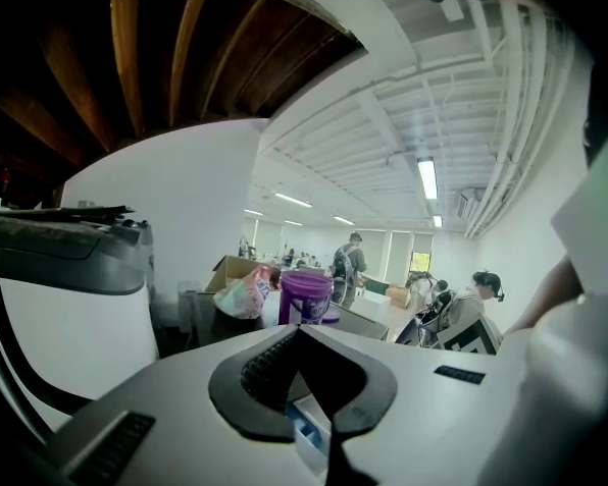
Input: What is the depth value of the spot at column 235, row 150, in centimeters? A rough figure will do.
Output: 139 centimeters
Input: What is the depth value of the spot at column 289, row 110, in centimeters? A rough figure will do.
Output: 124 centimeters
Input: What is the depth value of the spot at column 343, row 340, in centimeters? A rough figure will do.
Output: 8 centimeters
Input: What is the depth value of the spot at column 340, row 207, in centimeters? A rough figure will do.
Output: 453 centimeters
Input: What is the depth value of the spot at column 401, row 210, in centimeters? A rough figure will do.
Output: 381 centimeters
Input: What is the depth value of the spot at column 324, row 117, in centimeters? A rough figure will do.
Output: 153 centimeters
